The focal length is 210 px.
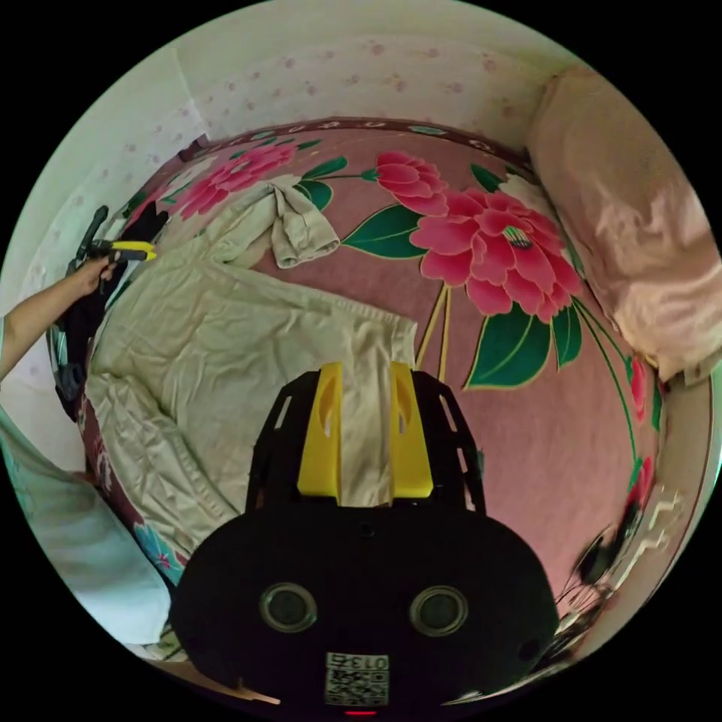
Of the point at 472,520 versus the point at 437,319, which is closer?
the point at 472,520

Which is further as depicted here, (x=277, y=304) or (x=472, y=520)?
(x=277, y=304)

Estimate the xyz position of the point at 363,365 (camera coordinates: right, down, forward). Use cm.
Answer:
(0.0, -0.2, 27.8)

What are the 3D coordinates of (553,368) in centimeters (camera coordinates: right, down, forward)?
(31.4, 0.1, 26.5)

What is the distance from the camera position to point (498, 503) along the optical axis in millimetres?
215

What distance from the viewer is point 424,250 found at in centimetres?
34.0

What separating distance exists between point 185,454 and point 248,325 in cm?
22.9

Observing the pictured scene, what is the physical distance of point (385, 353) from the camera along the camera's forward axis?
270 millimetres

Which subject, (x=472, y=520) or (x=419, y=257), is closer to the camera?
(x=472, y=520)

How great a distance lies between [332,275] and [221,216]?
1.235ft

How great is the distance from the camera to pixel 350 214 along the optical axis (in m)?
0.377

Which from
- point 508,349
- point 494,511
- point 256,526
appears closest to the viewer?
point 256,526

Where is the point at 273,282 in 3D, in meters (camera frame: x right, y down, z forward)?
(-0.154, -0.146, 0.328)

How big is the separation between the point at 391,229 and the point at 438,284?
6.11 inches

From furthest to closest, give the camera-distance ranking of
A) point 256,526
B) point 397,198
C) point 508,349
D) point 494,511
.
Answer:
point 397,198 > point 508,349 > point 494,511 > point 256,526

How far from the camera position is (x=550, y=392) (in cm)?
25.4

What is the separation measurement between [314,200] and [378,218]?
17.3 centimetres

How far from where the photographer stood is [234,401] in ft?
0.870

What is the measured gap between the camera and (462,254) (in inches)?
13.23

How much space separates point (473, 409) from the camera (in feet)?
0.844

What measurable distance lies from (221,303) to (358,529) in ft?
1.339

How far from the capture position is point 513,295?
307 mm

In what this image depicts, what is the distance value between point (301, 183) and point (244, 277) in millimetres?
354
